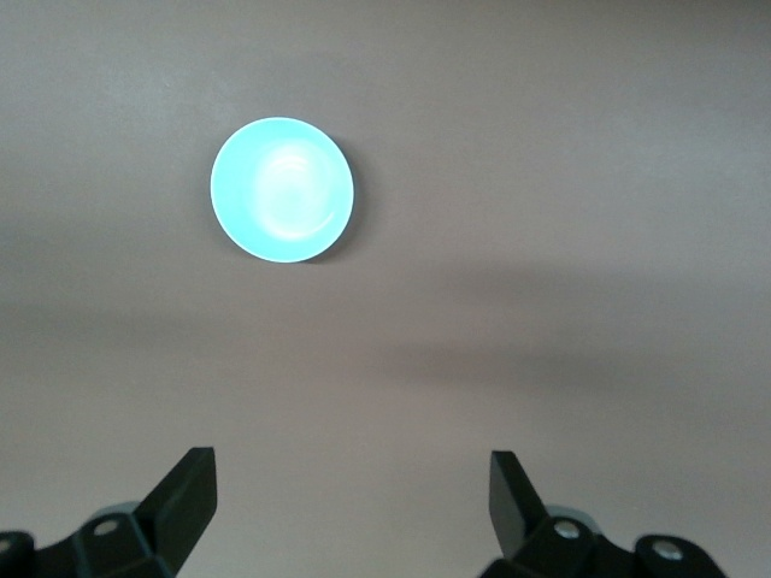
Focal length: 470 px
In end-effector terms, how much left/right and up/down until the tool tip points at the blue bowl at (282, 188)? A rough figure will do. -> The offset is 8 cm left and 12 cm up.
